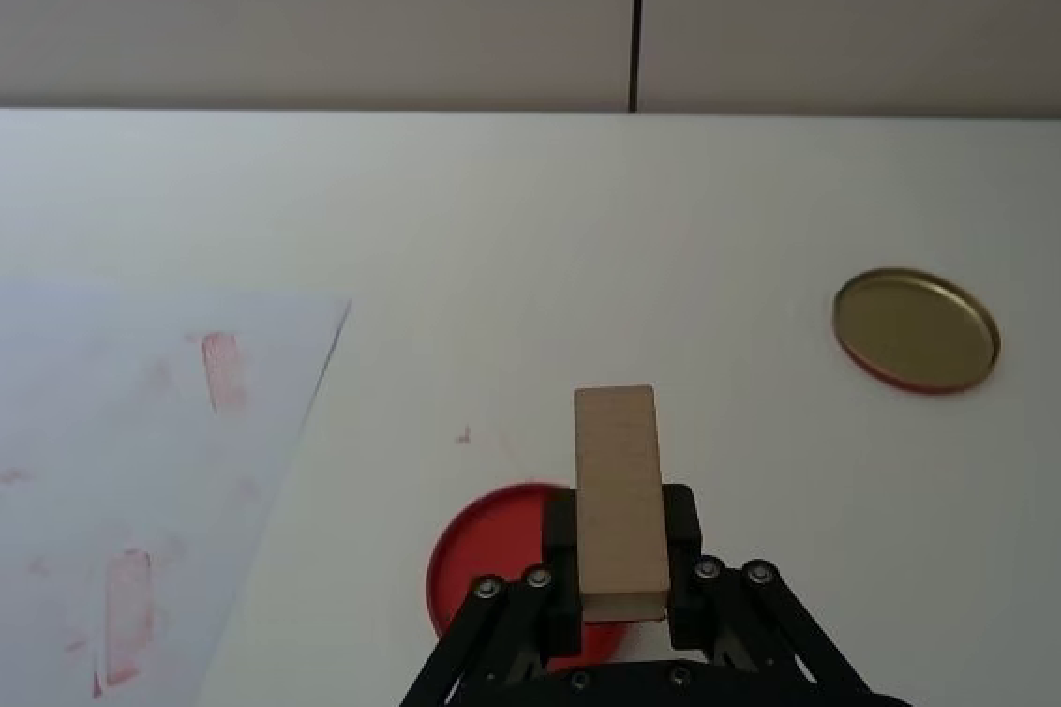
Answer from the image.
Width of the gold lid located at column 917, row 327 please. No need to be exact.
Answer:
The span of the gold lid located at column 917, row 327 from edge to edge is 7 centimetres.
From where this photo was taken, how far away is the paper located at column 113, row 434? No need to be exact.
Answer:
The paper located at column 113, row 434 appears at a camera distance of 27 centimetres.
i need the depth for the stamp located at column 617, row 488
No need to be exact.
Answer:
The stamp located at column 617, row 488 appears at a camera distance of 16 centimetres.
